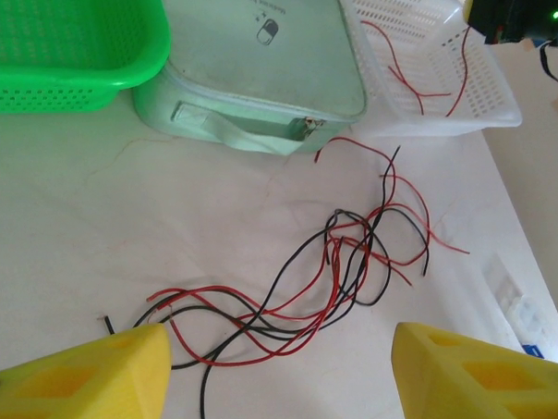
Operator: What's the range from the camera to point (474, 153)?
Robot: 27.8 in
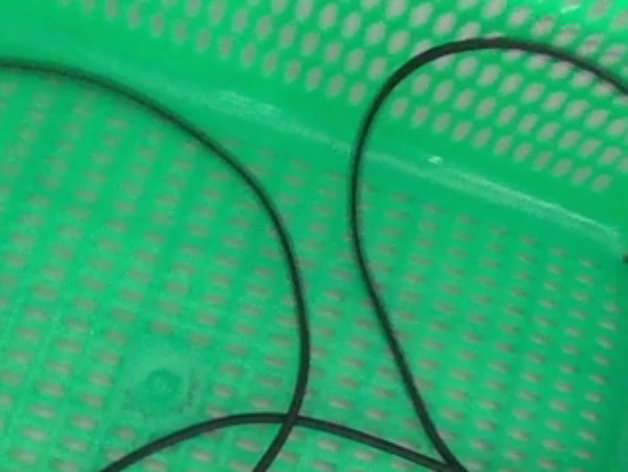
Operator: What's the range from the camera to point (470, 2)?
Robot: 8.4 in
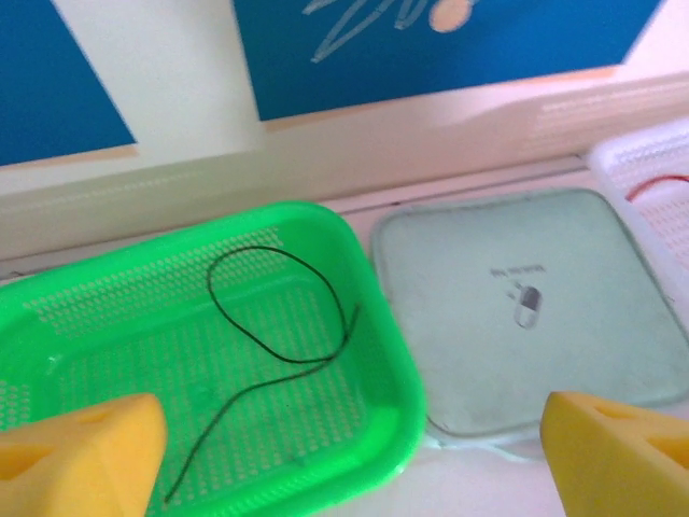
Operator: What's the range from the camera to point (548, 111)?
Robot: 20.4 in
